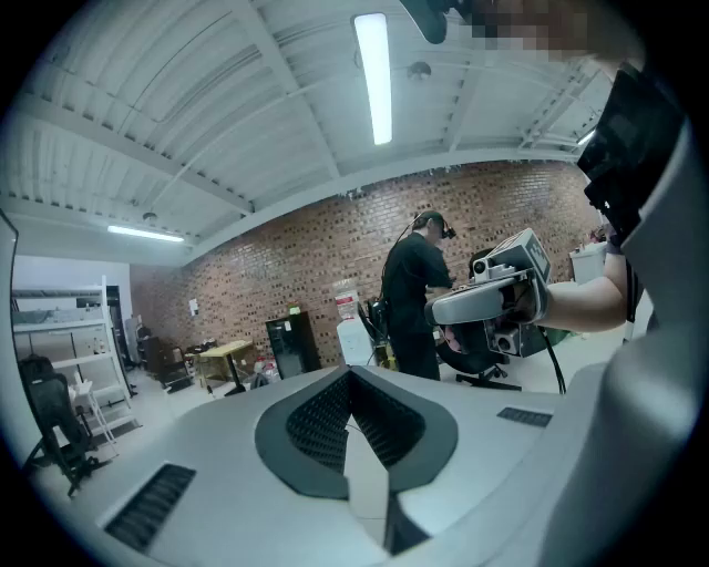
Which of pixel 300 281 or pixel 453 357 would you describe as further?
pixel 300 281

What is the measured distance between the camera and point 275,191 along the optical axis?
2.34 meters

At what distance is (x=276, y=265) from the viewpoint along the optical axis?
7.485 feet

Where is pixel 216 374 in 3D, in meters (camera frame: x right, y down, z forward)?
(-2.535, 1.927, 2.447)

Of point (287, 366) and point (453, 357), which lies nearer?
point (453, 357)

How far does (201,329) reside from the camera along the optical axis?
2.63 meters

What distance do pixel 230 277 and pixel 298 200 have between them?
168.1 centimetres

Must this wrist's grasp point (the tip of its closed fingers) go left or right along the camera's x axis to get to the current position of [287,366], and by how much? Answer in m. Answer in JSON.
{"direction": "left", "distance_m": 0.714}

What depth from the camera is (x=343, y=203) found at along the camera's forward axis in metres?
2.11

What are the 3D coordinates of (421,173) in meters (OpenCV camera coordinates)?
(0.974, -1.355, 1.907)

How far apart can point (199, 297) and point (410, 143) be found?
14.610 feet

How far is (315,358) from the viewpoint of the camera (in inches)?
78.66

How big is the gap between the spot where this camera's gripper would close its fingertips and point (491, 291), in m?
0.12

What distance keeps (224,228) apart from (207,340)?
82.81 inches

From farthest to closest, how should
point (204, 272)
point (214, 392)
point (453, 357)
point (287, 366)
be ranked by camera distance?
point (204, 272) > point (214, 392) > point (287, 366) > point (453, 357)

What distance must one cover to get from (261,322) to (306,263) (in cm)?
116.1

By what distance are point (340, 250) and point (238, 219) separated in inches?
76.90

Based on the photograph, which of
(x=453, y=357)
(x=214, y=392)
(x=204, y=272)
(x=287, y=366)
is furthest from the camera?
(x=204, y=272)

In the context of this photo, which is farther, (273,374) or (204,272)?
(204,272)

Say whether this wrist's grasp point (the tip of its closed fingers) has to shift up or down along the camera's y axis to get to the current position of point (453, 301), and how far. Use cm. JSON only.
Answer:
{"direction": "up", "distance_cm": 3.0}

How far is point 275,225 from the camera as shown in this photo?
2310 millimetres

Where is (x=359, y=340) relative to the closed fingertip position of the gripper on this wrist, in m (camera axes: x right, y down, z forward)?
(0.110, 0.617, 1.537)

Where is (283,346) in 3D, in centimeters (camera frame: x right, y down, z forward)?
(-74.6, 81.4, 176.8)

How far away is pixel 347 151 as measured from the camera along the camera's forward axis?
1.89m

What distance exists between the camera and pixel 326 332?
83.14 inches

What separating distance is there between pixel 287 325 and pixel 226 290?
1.59m

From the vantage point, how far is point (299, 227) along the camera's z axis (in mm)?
2224
